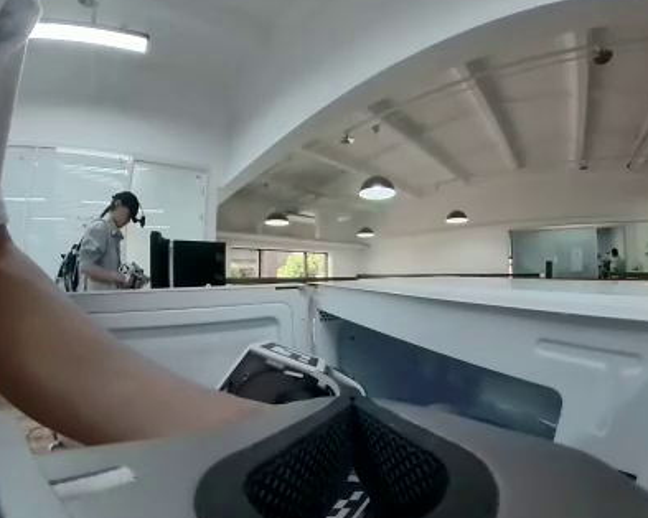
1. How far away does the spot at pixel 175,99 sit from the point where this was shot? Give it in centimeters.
261.5 cm.
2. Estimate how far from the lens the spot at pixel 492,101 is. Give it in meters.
2.890 m.
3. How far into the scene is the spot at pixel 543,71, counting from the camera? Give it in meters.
2.051 m.
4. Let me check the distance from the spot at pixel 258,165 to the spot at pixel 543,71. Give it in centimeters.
377.1 cm.
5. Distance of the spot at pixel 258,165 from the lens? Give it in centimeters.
250.0 cm.
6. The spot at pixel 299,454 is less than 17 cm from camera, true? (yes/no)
Yes.
